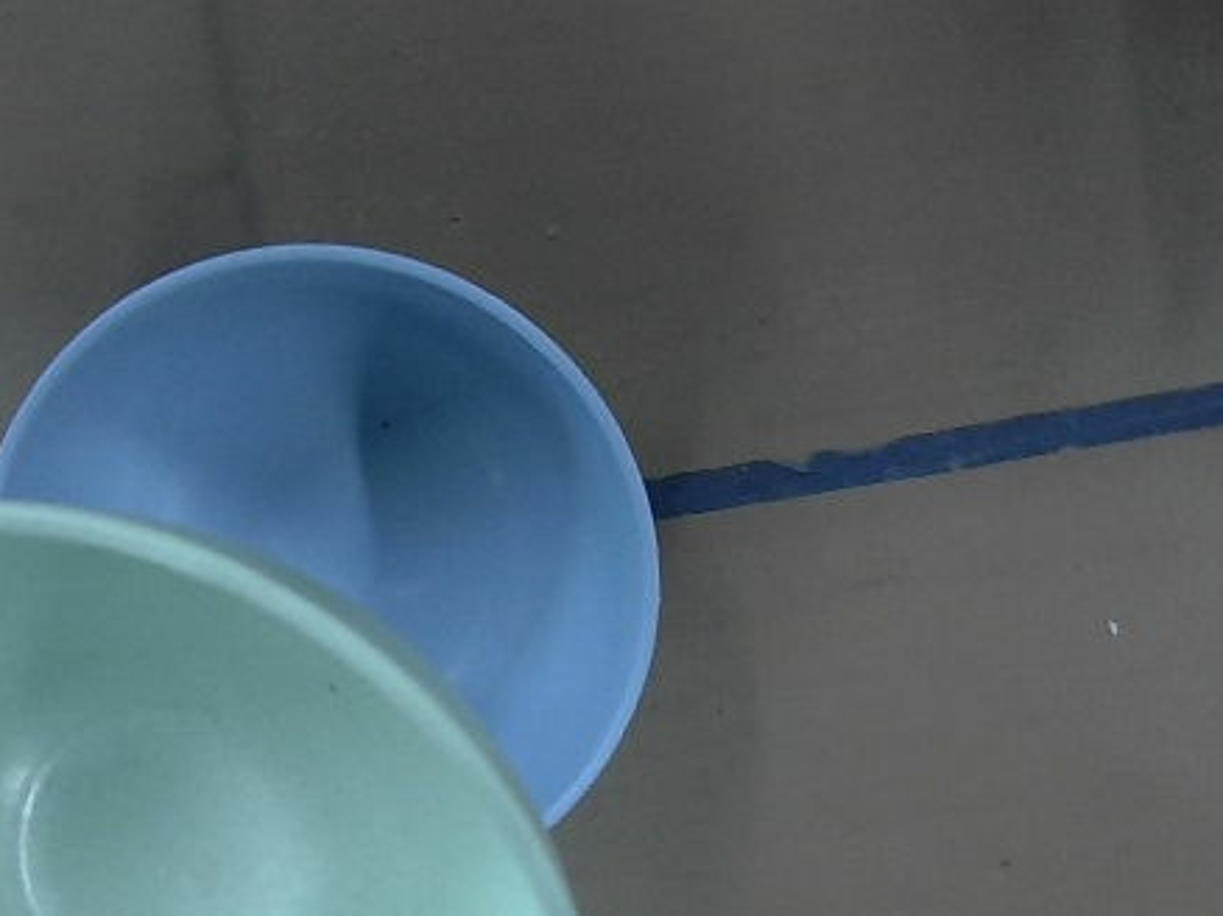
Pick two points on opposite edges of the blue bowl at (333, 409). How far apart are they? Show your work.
True span: about 12.4 cm
Edge pixels: (103, 315), (653, 636)
Span in pixels = sqrt((653 - 103)^2 + (636 - 315)^2) = 637 px
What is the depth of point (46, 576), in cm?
16.9
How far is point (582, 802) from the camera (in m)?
0.328
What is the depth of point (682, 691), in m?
0.323
